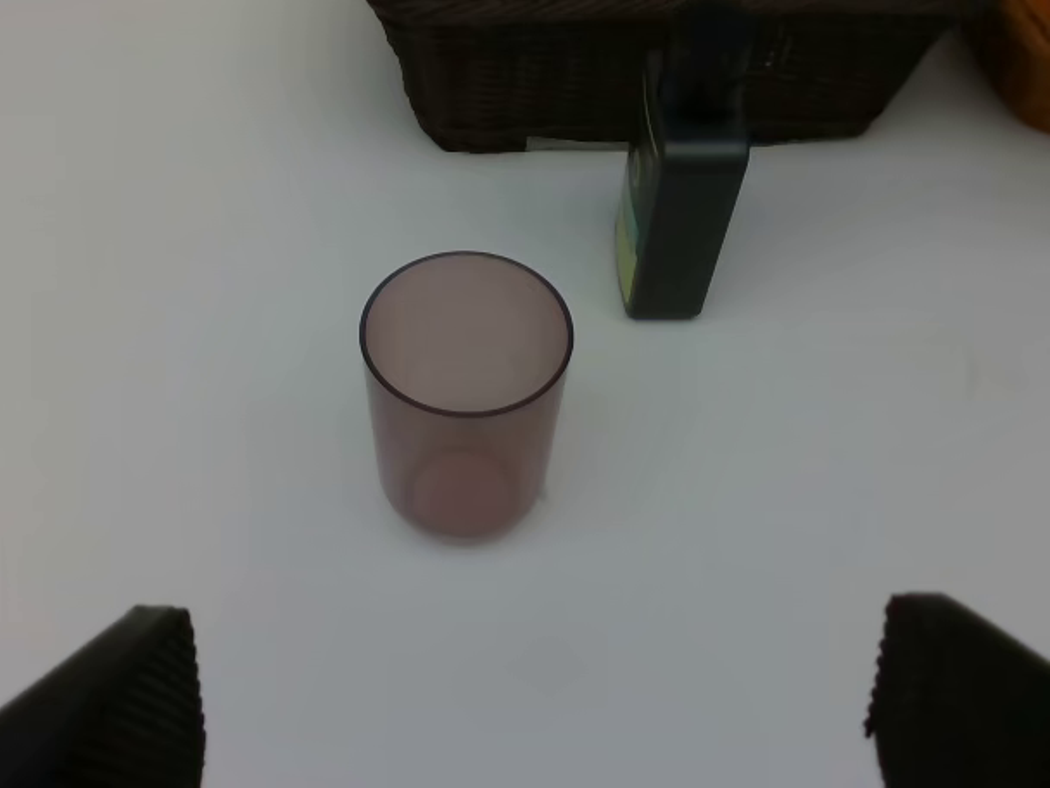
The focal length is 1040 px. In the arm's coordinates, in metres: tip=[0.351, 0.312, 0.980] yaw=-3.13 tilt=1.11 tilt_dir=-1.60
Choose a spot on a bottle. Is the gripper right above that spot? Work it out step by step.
Bottle: pixel (686, 201)
Going straight down, the gripper lands: below the image
Offset right in the image ≈ 0.081 m
Offset up in the image ≈ 0.258 m
Image right, in the arm's axes = (cos(yaw), sin(yaw)) = (cos(-3.13), sin(-3.13)) = (-1.000, -0.012)
Image up, in the arm's axes = (-sin(yaw), cos(yaw)) = (0.012, -1.000)
Move = offset right × image right + offset up × image up = 0.081 × (-1.000, -0.012) + 0.258 × (0.012, -1.000) = (-0.078, -0.259) m
New position = tip + move = (0.351, 0.312) + (-0.078, -0.259) = (0.273, 0.053) m
Length of the move = √((-0.078)² + (-0.259)²) = 0.270 m
Lined up (within 0.02 m)? 0.270 ≥ 0.02, so no
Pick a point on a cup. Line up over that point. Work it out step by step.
Cup: pixel (465, 393)
Going straight down, the gripper lands: below the image
Offset right in the image ≈ 0.000 m
Offset up in the image ≈ 0.205 m
Image right, in the arm's axes = (cos(yaw), sin(yaw)) = (cos(-3.13), sin(-3.13)) = (-1.000, -0.012)
Image up, in the arm's axes = (-sin(yaw), cos(yaw)) = (0.012, -1.000)
Move = offset right × image right + offset up × image up = 0.000 × (-1.000, -0.012) + 0.205 × (0.012, -1.000) = (0.002, -0.205) m
New position = tip + move = (0.351, 0.312) + (0.002, -0.205) = (0.353, 0.107) m
Length of the move = √(0.002² + (-0.205)²) = 0.205 m
Lined up before the move (within 0.02 m)? 0.205 ≥ 0.02, so no
